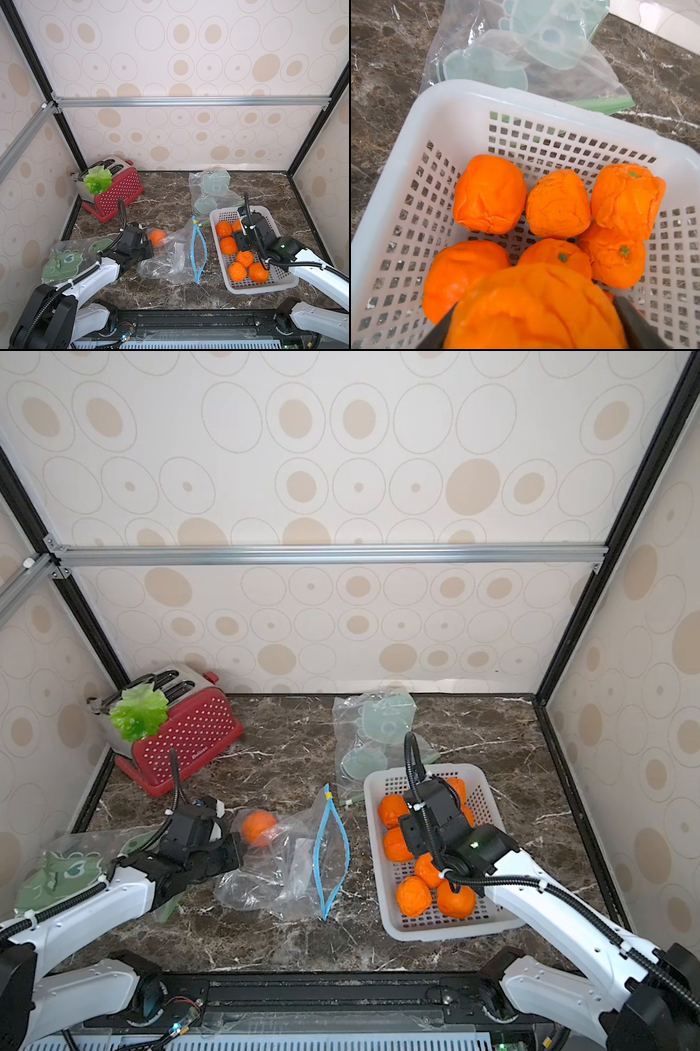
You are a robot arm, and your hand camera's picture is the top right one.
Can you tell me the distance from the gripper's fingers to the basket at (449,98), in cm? 15.8 centimeters
